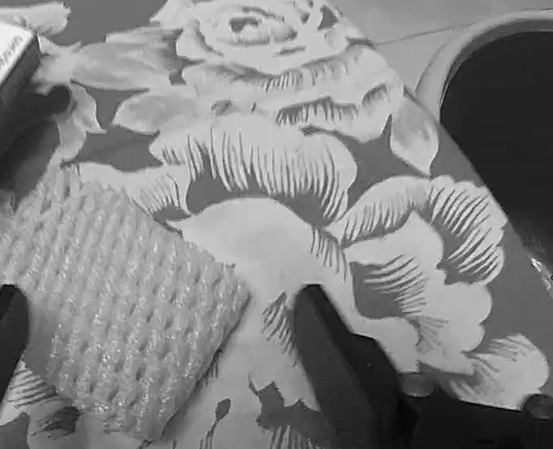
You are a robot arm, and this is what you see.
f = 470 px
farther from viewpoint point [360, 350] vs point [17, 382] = Point [17, 382].
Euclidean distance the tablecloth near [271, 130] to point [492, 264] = 91 millimetres.
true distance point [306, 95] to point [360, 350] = 109 millimetres.
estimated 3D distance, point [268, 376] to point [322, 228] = 49 millimetres.
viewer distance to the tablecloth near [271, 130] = 167 millimetres.
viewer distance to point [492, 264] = 140 millimetres.
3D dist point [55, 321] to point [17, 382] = 26 millimetres.
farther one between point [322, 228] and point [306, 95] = Point [306, 95].
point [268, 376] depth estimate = 126 millimetres.
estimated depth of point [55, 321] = 123 millimetres.
